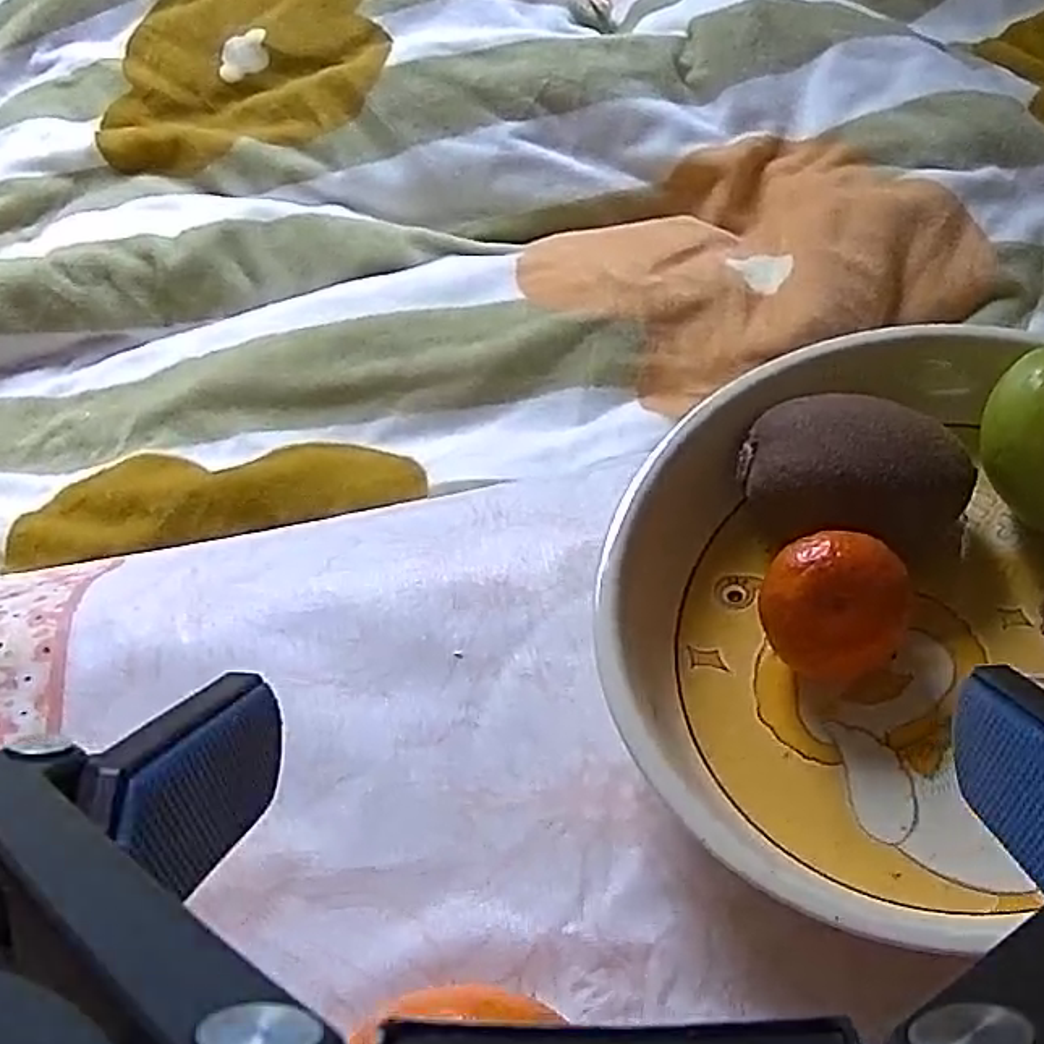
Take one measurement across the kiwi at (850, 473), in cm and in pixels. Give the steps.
Real size ≈ 6.7 cm
Edges: (737, 461), (973, 486)
Size in pixels = √((973 − 737)² + (486 − 461)²) = 237 px
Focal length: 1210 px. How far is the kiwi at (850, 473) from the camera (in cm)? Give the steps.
Distance from the camera = focal length × real size / size in pixels = 1210 × 6.7 / 237 = 34.2 cm
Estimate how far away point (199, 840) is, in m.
0.12
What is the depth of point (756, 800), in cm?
29.4
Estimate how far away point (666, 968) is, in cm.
27.0
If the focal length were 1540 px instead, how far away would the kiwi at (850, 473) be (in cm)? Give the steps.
Distance from the camera = focal length × real size / size in pixels = 1540 × 6.7 / 237 = 43.5 cm
